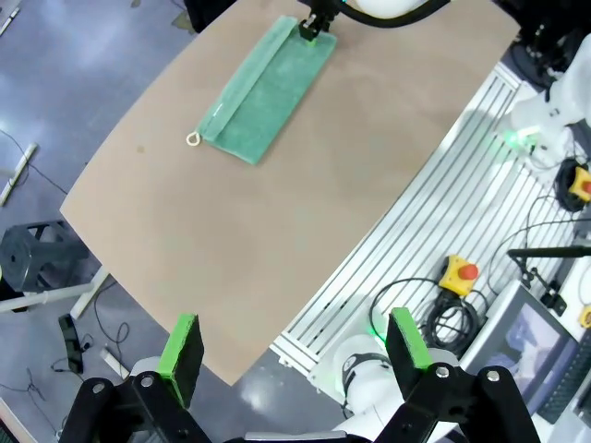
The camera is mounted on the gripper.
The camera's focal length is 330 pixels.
how much behind point (x=321, y=171) is point (x=34, y=251)
Measure in centimetres. Just the number.

55.6

How far is it from the green towel located at (x=263, y=88) over to point (x=489, y=190), in centimetres? Just the number.

63.2

From where the camera is, is point (x=226, y=99) the more distant one compared to point (x=39, y=141)? (yes/no)

No

